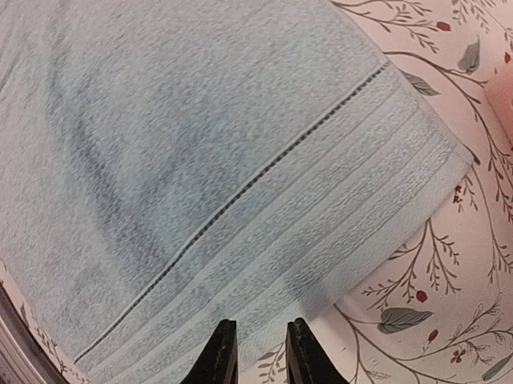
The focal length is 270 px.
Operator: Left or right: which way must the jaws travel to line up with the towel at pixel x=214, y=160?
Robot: Left
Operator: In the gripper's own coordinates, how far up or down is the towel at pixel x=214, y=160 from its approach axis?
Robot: 4.4 cm up
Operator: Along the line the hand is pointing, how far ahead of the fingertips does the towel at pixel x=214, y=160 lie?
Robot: 6.3 cm
